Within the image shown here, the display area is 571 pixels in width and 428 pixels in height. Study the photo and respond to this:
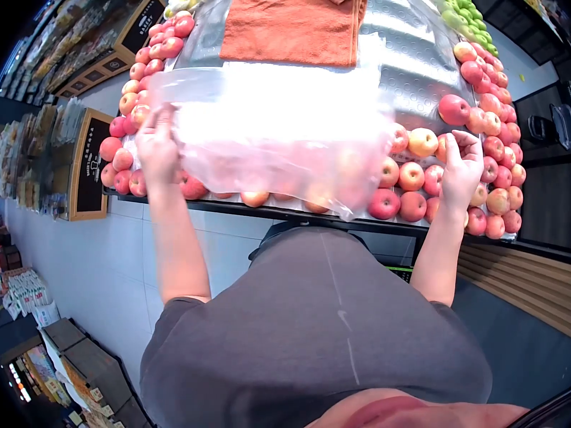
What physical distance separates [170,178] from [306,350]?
28.7 cm

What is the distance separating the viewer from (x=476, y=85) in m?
0.424

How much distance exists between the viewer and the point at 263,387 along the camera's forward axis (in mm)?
140

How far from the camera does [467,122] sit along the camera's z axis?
1.296ft

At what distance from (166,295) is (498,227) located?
0.854 metres

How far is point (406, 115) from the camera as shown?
470mm

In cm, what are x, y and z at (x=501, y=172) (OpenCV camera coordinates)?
(65.8, -13.8, 41.5)

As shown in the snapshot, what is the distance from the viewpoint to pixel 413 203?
0.480 m

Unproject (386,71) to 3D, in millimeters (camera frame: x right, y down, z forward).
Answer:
(248, -369, 427)

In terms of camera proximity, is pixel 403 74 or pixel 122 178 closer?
pixel 403 74

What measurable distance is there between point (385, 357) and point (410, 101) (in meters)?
0.574

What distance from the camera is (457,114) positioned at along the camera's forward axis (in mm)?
383

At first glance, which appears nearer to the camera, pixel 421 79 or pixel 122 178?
pixel 421 79

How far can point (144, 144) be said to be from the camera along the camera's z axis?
25.3 cm

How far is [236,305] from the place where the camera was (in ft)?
0.730

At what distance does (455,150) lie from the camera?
0.850 ft

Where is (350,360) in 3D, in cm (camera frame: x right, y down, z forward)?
(6.0, 14.0, 16.8)

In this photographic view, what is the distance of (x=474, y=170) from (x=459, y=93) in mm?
373

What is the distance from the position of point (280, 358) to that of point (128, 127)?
2.540ft

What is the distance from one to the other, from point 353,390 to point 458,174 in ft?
1.061
